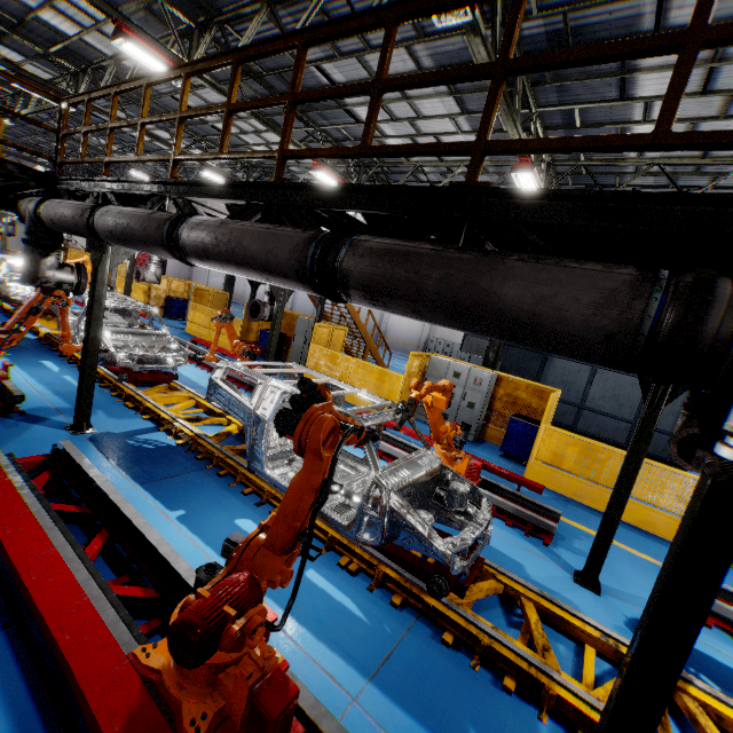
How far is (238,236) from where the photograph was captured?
3047mm

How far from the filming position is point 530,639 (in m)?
4.23

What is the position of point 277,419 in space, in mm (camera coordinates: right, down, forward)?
(-665, 399, 2744)

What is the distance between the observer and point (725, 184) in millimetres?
10805

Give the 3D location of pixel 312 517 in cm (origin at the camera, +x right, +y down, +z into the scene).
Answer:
(-40, 111, 270)

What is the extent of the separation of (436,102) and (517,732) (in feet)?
41.7

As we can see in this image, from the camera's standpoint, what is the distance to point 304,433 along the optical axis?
2582mm

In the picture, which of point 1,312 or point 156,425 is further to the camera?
point 1,312

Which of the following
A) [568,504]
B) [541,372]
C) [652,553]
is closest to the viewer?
[652,553]

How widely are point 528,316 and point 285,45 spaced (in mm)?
3638

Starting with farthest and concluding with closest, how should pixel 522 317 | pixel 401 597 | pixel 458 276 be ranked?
1. pixel 401 597
2. pixel 458 276
3. pixel 522 317

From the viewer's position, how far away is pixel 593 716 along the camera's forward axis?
10.7 feet

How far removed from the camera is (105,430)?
6.60 metres

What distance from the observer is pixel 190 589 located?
11.5ft

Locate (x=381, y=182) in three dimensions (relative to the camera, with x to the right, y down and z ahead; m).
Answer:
(0.73, -8.64, 17.22)

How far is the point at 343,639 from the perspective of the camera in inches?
144

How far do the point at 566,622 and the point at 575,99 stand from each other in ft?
35.3

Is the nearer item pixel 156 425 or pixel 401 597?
pixel 401 597

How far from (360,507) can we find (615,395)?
50.1 feet

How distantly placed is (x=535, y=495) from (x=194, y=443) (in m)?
7.38

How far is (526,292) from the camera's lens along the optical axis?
181cm

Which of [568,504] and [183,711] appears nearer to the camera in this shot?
[183,711]

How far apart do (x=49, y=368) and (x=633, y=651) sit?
11.5m
